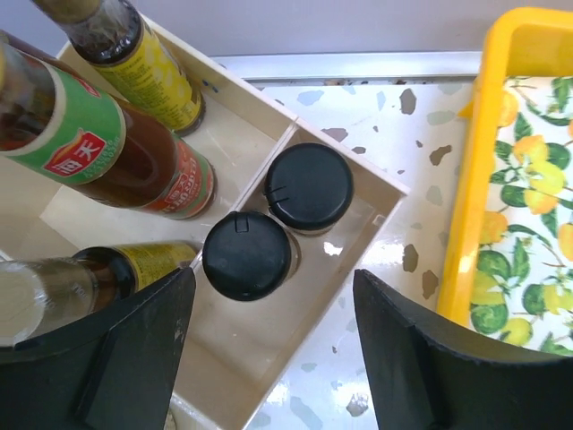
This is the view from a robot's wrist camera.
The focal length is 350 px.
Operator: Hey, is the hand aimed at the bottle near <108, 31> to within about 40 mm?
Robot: no
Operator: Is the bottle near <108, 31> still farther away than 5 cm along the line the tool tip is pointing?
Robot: yes
